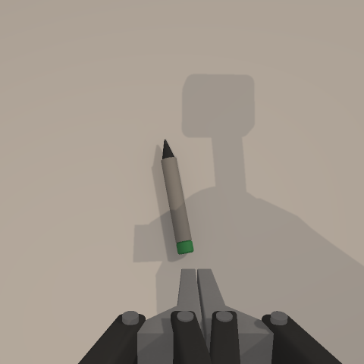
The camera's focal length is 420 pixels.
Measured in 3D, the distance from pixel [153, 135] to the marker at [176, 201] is 5.7cm.
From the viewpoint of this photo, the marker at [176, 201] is 30.4cm away.
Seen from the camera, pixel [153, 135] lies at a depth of 32.4cm.
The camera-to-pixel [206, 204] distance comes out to 32.1cm.
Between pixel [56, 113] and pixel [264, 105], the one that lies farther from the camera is pixel [264, 105].
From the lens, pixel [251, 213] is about 32.9cm away.
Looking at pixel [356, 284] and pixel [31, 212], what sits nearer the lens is pixel [31, 212].
